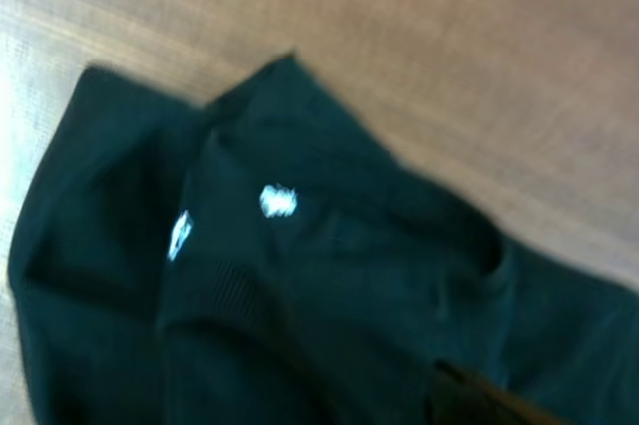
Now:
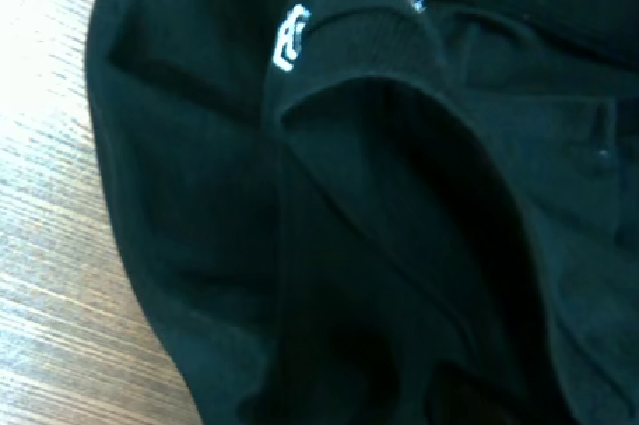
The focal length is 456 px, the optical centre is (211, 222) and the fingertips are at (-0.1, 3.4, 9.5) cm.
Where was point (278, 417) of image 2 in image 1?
out of view
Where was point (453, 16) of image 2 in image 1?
[320, 203]
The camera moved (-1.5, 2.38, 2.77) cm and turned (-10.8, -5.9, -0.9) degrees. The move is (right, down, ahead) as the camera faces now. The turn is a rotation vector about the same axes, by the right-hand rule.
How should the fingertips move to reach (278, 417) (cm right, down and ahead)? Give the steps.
In image 1: out of view, so can't triangulate
Depth by eye ≈ 16.8 cm
Right of the camera = (x − centre x) × depth ÷ focal length = (278 − 211) × 16.8 ÷ 456 = 2.5 cm
Down from the camera = (y − centre y) × depth ÷ focal length = (417 − 222) × 16.8 ÷ 456 = 7.2 cm
Offset = (right, down, depth) − fingertips = (2.5, 7.2, 16.8) − (-0.1, 3.4, 9.5) = (2.6, 3.8, 7.3) cm
If I closed now, would that point be between the fingertips? no
